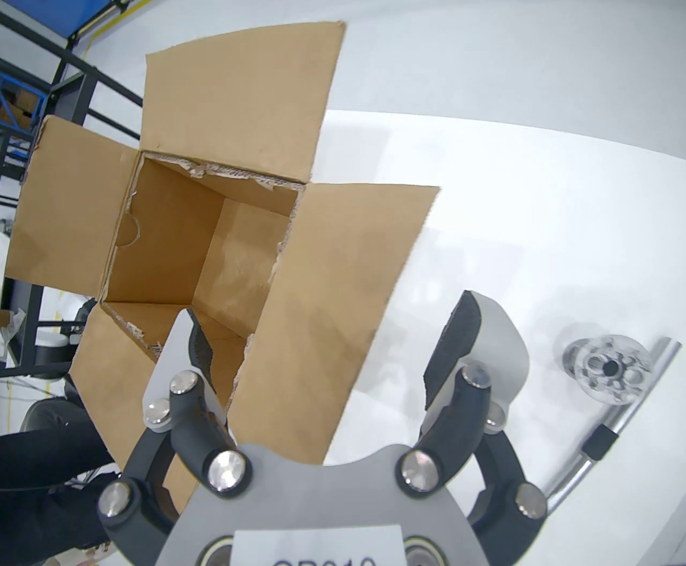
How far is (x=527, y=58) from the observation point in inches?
31.15

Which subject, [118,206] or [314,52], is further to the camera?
[118,206]

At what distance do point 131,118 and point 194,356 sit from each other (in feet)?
8.727

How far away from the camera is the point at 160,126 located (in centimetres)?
31.8

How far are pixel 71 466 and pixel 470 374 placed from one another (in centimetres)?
101.1

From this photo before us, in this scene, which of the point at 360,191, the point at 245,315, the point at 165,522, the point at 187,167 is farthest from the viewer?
the point at 245,315

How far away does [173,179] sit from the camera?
40.1 centimetres

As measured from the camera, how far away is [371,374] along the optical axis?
1.132 ft

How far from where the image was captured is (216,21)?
1.551 metres

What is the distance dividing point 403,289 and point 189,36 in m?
2.430

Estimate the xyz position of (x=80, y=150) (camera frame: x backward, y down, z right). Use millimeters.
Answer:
(-322, -177, -334)

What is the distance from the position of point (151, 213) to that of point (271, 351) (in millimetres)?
336

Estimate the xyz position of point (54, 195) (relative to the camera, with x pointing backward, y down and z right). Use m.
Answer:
(-0.321, -0.116, -0.367)

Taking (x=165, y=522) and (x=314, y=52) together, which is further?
(x=314, y=52)

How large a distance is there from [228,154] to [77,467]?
92.0 cm

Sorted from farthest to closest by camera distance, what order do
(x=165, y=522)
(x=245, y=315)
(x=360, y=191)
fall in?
(x=245, y=315) → (x=360, y=191) → (x=165, y=522)

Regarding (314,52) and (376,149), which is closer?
(314,52)

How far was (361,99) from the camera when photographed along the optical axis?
105.5 centimetres

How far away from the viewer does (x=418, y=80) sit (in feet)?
3.128

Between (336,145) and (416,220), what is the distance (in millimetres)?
309

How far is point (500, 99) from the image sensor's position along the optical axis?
2.700 feet

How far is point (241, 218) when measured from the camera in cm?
46.1

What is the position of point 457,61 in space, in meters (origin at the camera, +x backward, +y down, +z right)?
(-0.891, -0.822, 0.467)
